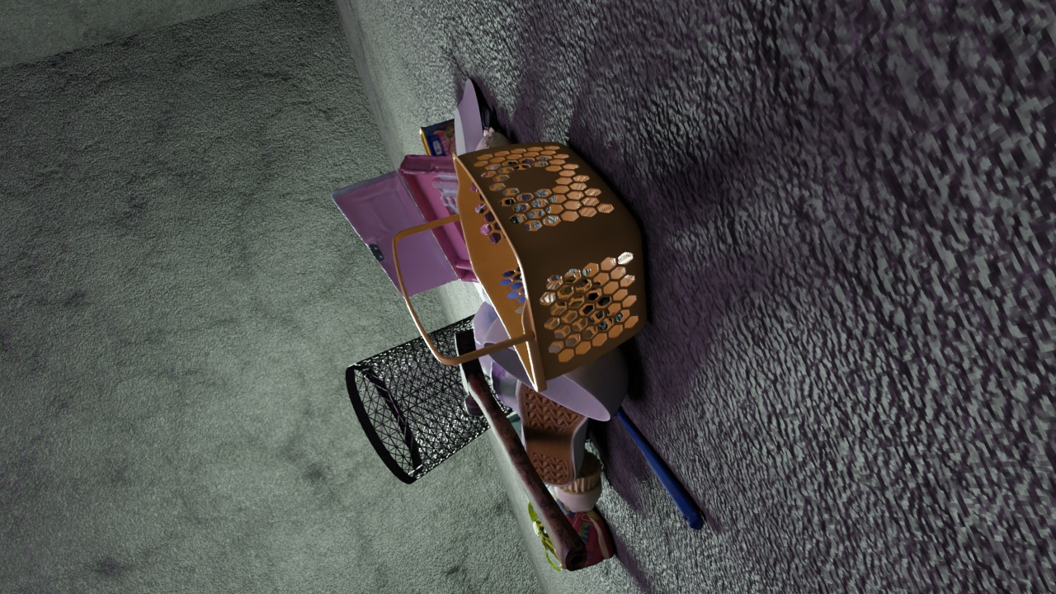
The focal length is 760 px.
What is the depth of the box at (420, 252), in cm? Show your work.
Opposite edges: (405, 156), (431, 289)
Actual size parallel to the image plane ≈ 17.0 cm
Size in the image = sqrt((431 - 405)^2 + (289 - 156)^2) = 136 px
Distance = focal length * actual size / size in the image = 760 * 17.0 / 136 = 95.0 cm
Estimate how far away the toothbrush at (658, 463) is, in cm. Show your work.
Opposite edges: (620, 408), (701, 528)
Actual size parallel to the image plane ≈ 13.0 cm
Size in the image = sqrt((701 - 620)^2 + (528 - 408)^2) = 145 px
Distance = focal length * actual size / size in the image = 760 * 13.0 / 145 = 68.1 cm
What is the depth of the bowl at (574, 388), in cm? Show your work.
Opposite edges: (475, 337), (627, 390)
Actual size parallel to the image plane ≈ 14.3 cm
Size in the image = sqrt((627 - 475)^2 + (390 - 337)^2) = 161 px
Distance = focal length * actual size / size in the image = 760 * 14.3 / 161 = 67.5 cm
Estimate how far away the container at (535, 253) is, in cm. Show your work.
Opposite edges: (396, 269), (644, 269)
Actual size parallel to the image plane ≈ 19.2 cm
Size in the image = 644 - 396 = 248 px
Distance = focal length * actual size / size in the image = 760 * 19.2 / 248 = 58.8 cm
